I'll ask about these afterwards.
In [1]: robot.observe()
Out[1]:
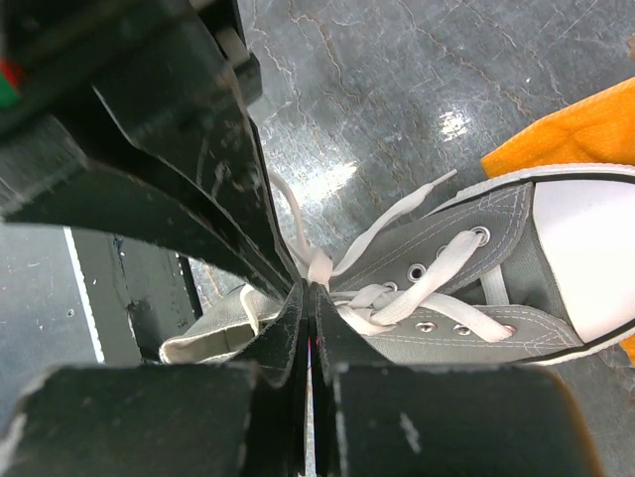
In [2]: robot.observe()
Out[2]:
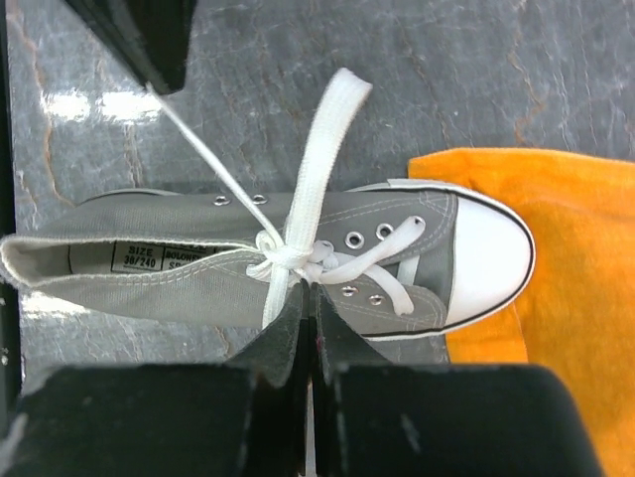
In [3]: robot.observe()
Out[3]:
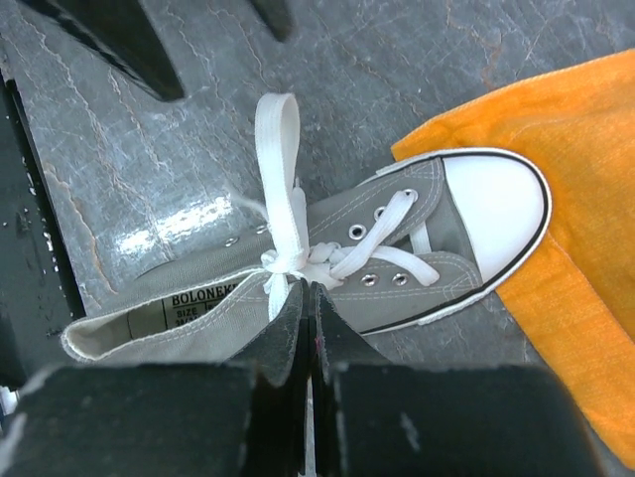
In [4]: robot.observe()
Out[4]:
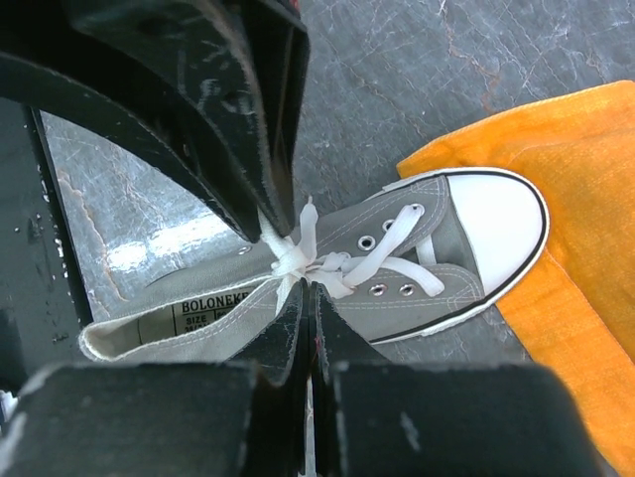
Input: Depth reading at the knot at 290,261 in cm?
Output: 16.5 centimeters
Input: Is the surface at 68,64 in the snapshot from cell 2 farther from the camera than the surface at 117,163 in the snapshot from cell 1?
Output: yes
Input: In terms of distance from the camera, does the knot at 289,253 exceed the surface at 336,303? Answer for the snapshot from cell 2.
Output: no
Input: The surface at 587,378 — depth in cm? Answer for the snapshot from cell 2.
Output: 19.4 centimeters
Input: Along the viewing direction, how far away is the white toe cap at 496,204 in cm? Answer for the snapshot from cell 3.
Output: 20.0 centimeters
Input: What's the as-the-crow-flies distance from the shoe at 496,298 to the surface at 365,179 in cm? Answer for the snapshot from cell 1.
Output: 10.4 centimeters
